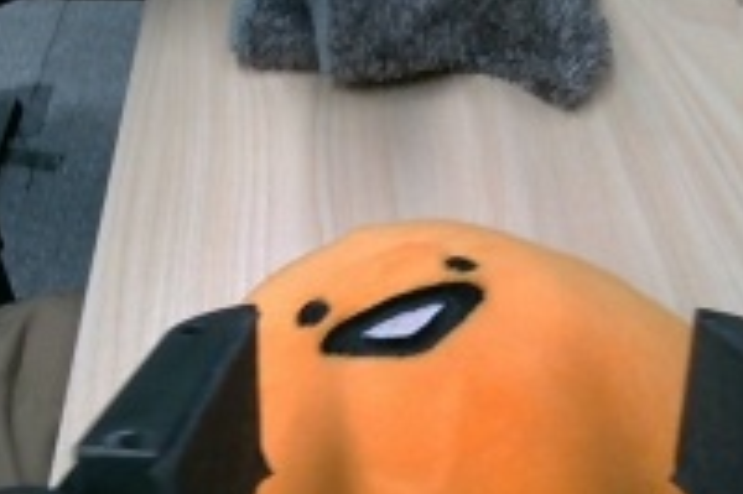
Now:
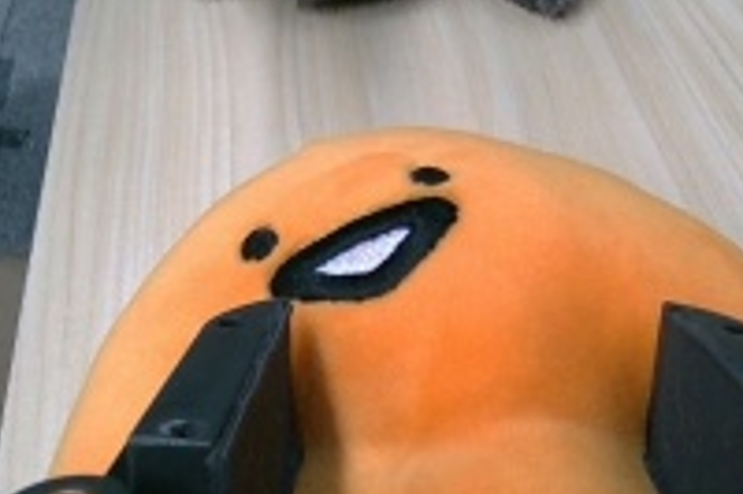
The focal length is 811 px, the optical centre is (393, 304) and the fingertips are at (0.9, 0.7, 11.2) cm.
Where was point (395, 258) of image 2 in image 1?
[430, 327]
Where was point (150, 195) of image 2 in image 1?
[193, 256]
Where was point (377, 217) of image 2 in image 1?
[415, 294]
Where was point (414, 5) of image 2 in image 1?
[439, 90]
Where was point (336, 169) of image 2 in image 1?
[380, 253]
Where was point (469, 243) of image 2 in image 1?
[493, 318]
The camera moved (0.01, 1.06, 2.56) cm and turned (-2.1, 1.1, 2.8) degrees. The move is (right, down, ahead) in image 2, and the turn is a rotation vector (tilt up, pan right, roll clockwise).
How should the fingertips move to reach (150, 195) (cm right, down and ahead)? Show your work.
Same point in image 1: (193, 256)
Lens distortion: small
Without the rotation = (193, 256) rotated by (2.1, -1.1, -2.8) degrees = (173, 236)
Disparity in y = 236 - 195 = 41 px
Pixels from centre = 236 - 304 = -68 px
Depth = (focal length * move down - pixels from centre * move ahead) / disparity = (811 * 1.06 - (-68) * 2.56) / 41 = (859.66 - (-174.08)) / 41 = 1033.74 / 41 = 25.2 cm
Right of the camera = (x - centre x) * depth / focal length = (150 - 393) * 25.2 / 811 = -7.6 cm
Down from the camera = (y - centre y) * depth / focal length = (195 - 304) * 25.2 / 811 = -3.4 cm
From the fingertips = (right, down, depth) - fingertips = (-7.6, -3.4, 25.2) - (0.9, 0.7, 11.2) = (-8.5, -4.1, 14.0) cm
Between the fingers? no
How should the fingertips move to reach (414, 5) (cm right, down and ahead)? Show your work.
Same point in image 1: (439, 90)
Lens distortion: small
Without the rotation = (439, 90) rotated by (2.1, -1.1, -2.8) degrees = (412, 56)
Disparity in y = 56 - 5 = 51 px
Pixels from centre = 56 - 304 = -248 px
Depth = (focal length * move down - pixels from centre * move ahead) / disparity = (811 * 1.06 - (-248) * 2.56) / 51 = (859.66 - (-634.88)) / 51 = 1494.54 / 51 = 29.3 cm
Right of the camera = (x - centre x) * depth / focal length = (414 - 393) * 29.3 / 811 = 0.8 cm
Down from the camera = (y - centre y) * depth / focal length = (5 - 304) * 29.3 / 811 = -10.8 cm
From the fingertips = (right, down, depth) - fingertips = (0.8, -10.8, 29.3) - (0.9, 0.7, 11.2) = (-0.1, -11.5, 18.1) cm
Between the fingers? no
